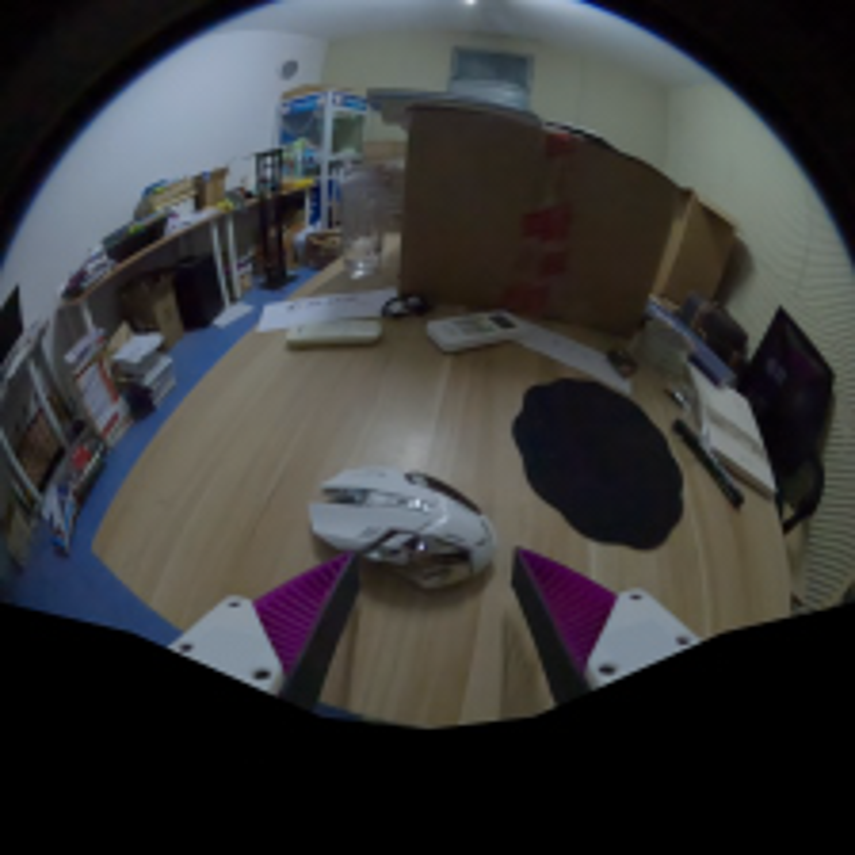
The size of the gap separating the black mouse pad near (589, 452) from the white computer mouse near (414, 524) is 74 mm.
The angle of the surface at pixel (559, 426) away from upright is 89 degrees.
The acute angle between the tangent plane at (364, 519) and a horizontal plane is 21 degrees.
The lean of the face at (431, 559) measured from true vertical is 38 degrees.
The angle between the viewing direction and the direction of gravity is 44 degrees.
